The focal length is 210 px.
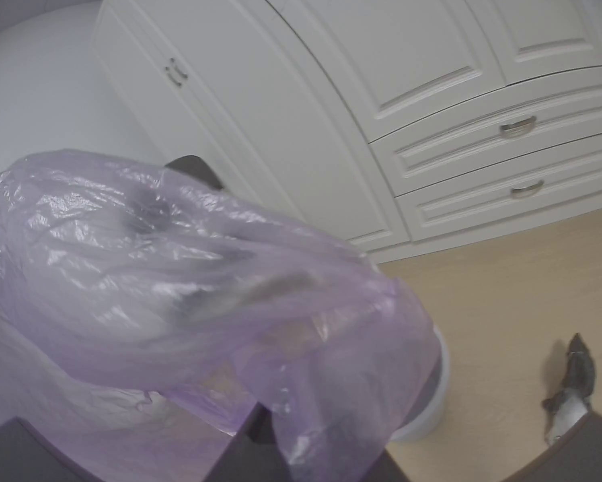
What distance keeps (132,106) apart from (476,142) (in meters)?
1.350

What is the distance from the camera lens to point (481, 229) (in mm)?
545

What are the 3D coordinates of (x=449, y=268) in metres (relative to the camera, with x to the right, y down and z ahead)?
(0.482, 0.084, 0.587)

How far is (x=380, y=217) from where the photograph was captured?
676 mm

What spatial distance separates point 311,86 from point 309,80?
1.7 centimetres

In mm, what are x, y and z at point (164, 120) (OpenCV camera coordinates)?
(-581, -525, 729)

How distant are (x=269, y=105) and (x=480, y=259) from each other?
80.6 cm

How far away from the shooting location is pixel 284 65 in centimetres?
47.8

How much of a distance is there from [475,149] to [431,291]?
1.389 feet

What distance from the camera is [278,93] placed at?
0.538 m

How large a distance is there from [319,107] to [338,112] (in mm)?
55

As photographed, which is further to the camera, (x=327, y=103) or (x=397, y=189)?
(x=397, y=189)

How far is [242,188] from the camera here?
2.699 ft

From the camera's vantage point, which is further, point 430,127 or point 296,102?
point 296,102

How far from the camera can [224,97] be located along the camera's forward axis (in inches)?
23.35

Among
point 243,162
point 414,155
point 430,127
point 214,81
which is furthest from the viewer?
point 243,162

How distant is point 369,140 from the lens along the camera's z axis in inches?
21.13

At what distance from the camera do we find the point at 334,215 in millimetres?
744

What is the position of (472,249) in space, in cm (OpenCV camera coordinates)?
(57.3, 1.9, 57.6)

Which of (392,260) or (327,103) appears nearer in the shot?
(327,103)

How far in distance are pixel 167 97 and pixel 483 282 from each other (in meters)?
1.268

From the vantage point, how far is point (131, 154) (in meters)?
0.917

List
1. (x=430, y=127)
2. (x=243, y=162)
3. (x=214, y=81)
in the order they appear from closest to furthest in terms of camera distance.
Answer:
(x=430, y=127)
(x=214, y=81)
(x=243, y=162)
